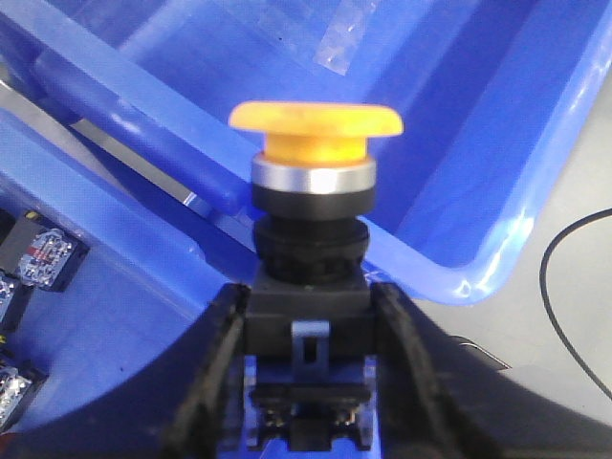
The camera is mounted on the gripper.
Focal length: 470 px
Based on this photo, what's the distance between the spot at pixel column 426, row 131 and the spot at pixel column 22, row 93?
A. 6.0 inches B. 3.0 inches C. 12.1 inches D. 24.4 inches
C.
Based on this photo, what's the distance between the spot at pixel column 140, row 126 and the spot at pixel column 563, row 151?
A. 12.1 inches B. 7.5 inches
B.
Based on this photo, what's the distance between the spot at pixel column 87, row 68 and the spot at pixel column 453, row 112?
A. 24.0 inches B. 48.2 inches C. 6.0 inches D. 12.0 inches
D.
